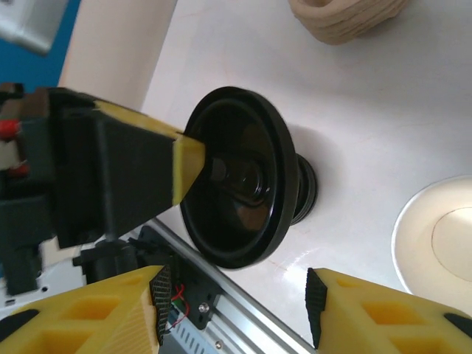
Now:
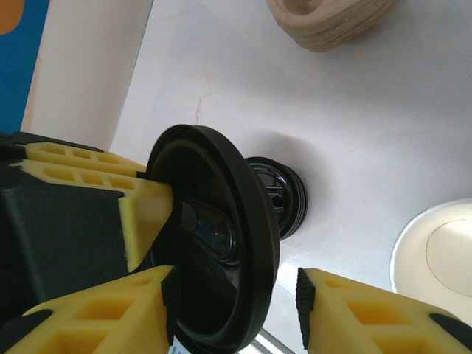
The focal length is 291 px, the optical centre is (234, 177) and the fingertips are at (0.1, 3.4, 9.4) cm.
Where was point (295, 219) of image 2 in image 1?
[304, 204]
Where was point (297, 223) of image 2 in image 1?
[306, 210]
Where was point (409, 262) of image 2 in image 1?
[412, 246]
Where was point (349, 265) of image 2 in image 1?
[355, 251]
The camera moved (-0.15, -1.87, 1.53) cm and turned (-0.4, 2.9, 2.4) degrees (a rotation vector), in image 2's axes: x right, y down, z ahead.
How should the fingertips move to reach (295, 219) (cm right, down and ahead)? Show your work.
In image 1: (304, 204)
Lens distortion: small
Without the rotation = (304, 204) rotated by (0.4, -2.9, -2.4) degrees = (290, 199)
Shift in y = 199 - 219 = -20 px
Pixels from centre = 199 - 177 = 22 px
Depth = (focal length * move down - pixels from centre * move ahead) / shift = (291 * (-1.87) - 22 * 1.53) / (-20) = (-544.17 - 33.66) / (-20) = -577.83 / (-20) = 28.9 cm
Right of the camera = (x - centre x) * depth / focal length = (295 - 234) * 28.9 / 291 = 6.1 cm
Down from the camera = (y - centre y) * depth / focal length = (219 - 177) * 28.9 / 291 = 4.2 cm
From the fingertips = (right, down, depth) - fingertips = (6.1, 4.2, 28.9) - (0.1, 3.4, 9.4) = (6.0, 0.8, 19.5) cm
Between the fingers? no
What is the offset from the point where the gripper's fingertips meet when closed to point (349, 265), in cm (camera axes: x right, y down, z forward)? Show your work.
In image 1: (355, 251)
Lens distortion: small
Without the rotation = (355, 251) rotated by (0.4, -2.9, -2.4) degrees = (341, 243)
Shift in y = 243 - 265 = -22 px
Pixels from centre = 243 - 177 = 66 px
Depth = (focal length * move down - pixels from centre * move ahead) / shift = (291 * (-1.87) - 66 * 1.53) / (-22) = (-544.17 - 100.98) / (-22) = -645.15 / (-22) = 29.3 cm
Right of the camera = (x - centre x) * depth / focal length = (349 - 234) * 29.3 / 291 = 11.6 cm
Down from the camera = (y - centre y) * depth / focal length = (265 - 177) * 29.3 / 291 = 8.9 cm
From the fingertips = (right, down, depth) - fingertips = (11.6, 8.9, 29.3) - (0.1, 3.4, 9.4) = (11.5, 5.5, 19.9) cm
Between the fingers? no
